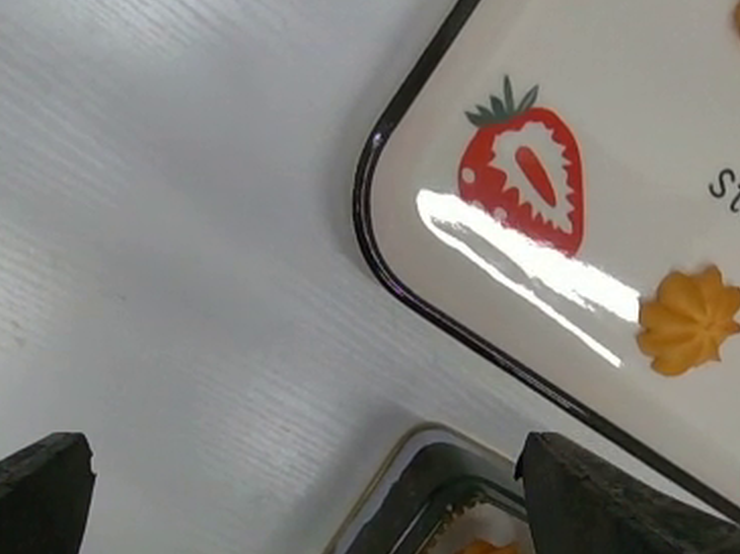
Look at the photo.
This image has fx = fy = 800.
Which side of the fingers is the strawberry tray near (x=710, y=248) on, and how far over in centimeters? 15.2 centimeters to the right.
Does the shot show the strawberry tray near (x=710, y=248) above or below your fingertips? Above.
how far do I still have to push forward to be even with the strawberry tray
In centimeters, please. Roughly 14.6 centimeters.
